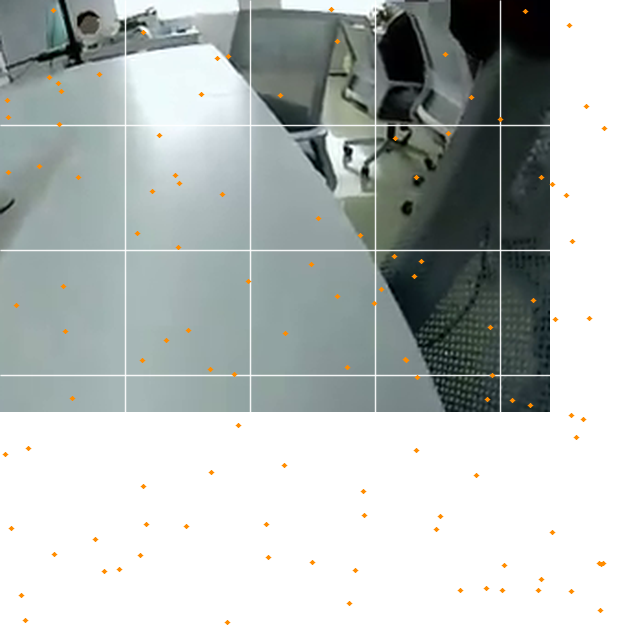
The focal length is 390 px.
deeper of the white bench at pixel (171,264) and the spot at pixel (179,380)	white bench at pixel (171,264)
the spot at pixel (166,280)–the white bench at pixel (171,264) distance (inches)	0.7
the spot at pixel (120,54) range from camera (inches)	118.3
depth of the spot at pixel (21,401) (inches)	5.5
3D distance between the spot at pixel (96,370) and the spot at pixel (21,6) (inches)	234.4
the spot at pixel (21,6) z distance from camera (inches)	163.7
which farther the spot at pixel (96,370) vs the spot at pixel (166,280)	spot at pixel (166,280)
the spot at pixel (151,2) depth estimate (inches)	192.9
